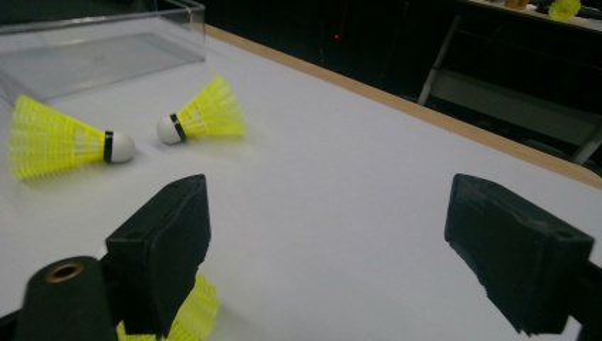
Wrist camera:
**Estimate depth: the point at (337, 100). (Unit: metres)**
approx. 0.440 m

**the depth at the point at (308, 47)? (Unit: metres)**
approx. 1.696 m

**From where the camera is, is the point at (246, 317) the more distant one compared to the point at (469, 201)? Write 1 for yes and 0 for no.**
1

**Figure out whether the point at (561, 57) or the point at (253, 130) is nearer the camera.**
the point at (253, 130)

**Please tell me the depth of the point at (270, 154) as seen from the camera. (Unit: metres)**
approx. 0.318 m

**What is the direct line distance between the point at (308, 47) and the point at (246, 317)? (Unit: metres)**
approx. 1.697 m

